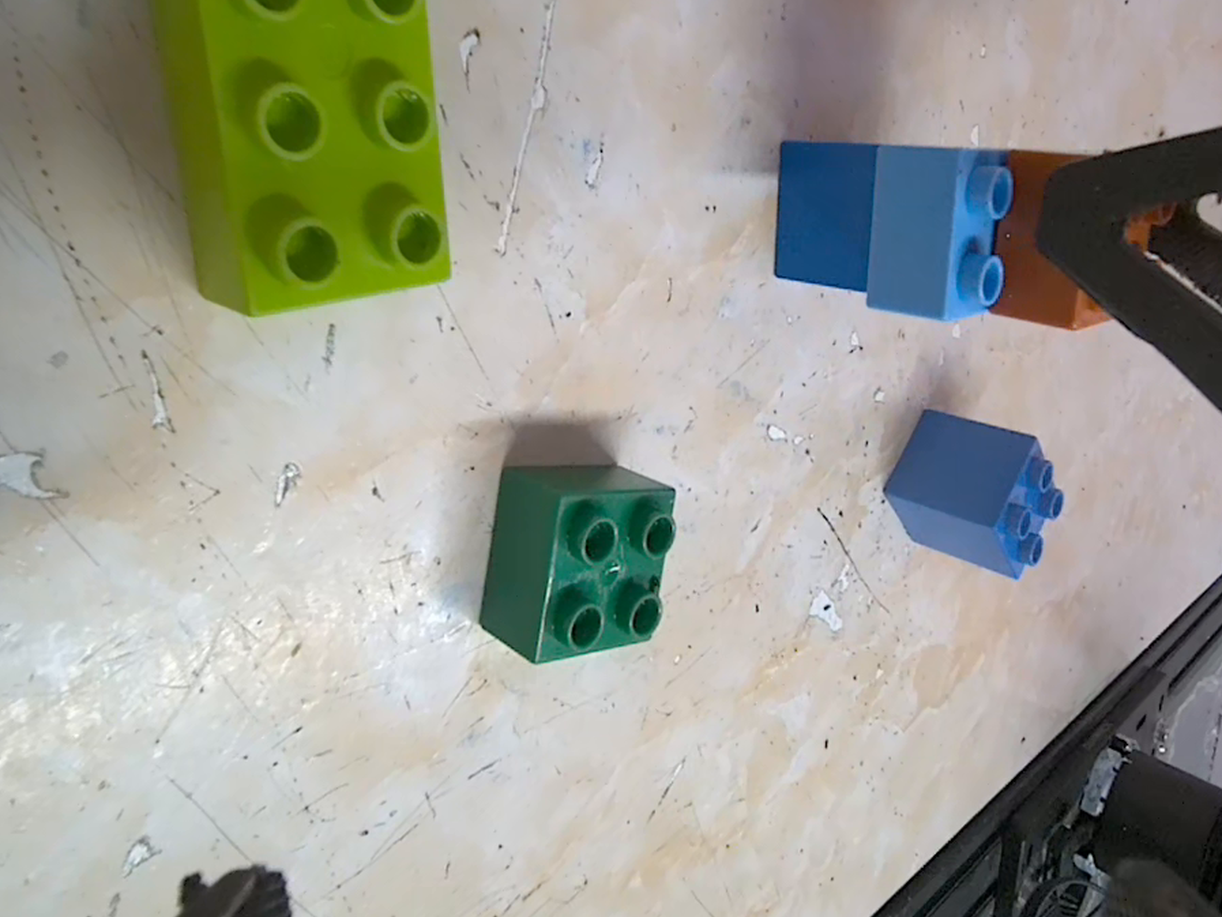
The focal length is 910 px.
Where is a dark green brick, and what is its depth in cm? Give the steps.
Position in the image: (582, 567)
Edges: (487, 552), (663, 577)
Size in the image = sqrt((663 - 487)^2 + (577 - 552)^2) = 178 px
Physical size ≈ 3.7 cm
Depth = focal length * physical size / size in the image = 910 * 3.7 / 178 = 18.9 cm
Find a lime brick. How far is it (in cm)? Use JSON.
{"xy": [292, 33], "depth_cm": 11.9}
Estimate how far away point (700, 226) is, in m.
0.209
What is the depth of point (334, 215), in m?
0.129
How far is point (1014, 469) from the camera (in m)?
0.274
